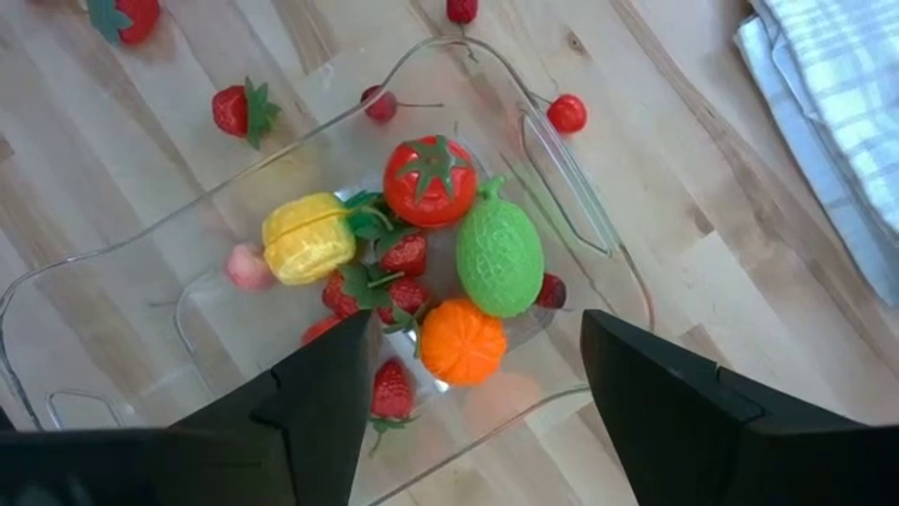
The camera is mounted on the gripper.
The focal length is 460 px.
[INFO] the produce-filled tupperware @ column 571, row 160 lateral side: right
